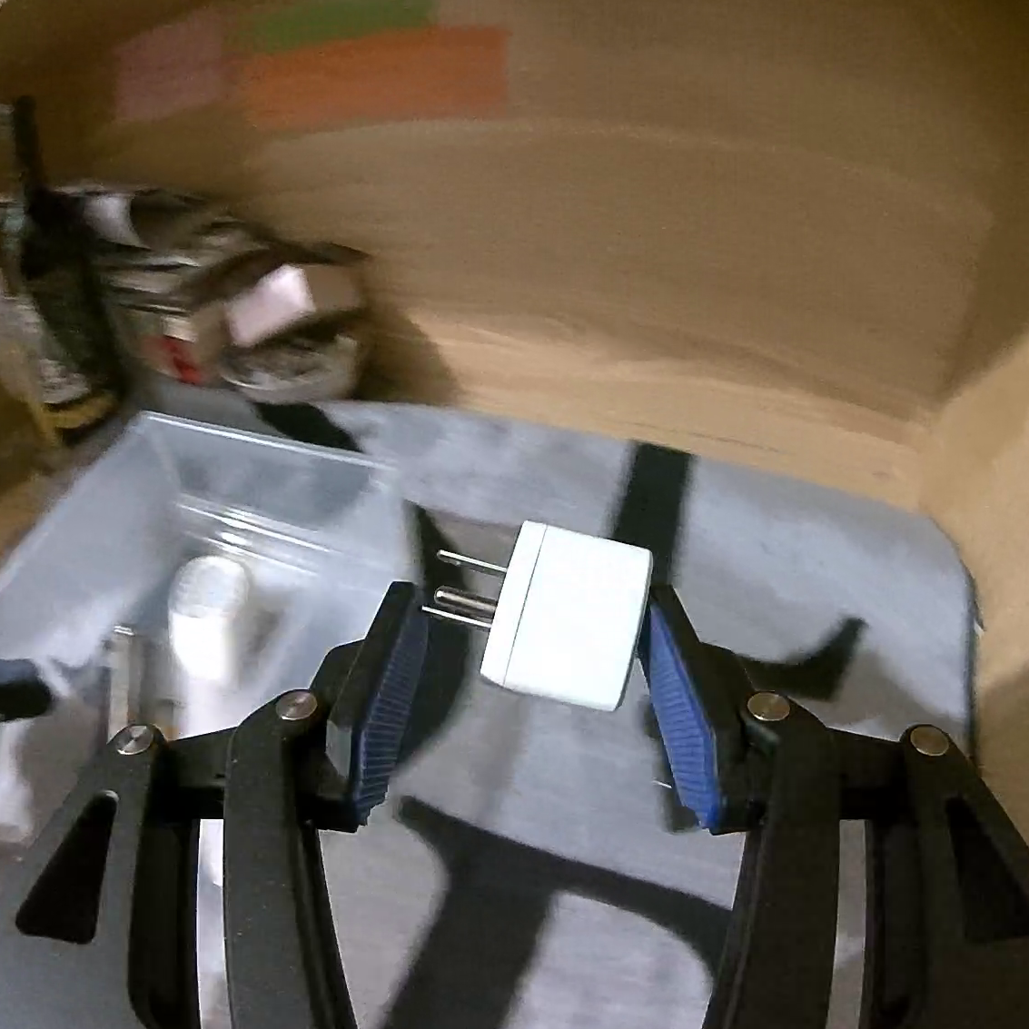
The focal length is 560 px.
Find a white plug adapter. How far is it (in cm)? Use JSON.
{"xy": [570, 617], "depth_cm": 11.0}
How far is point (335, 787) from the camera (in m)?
0.063
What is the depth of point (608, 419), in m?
0.414
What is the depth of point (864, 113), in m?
0.233
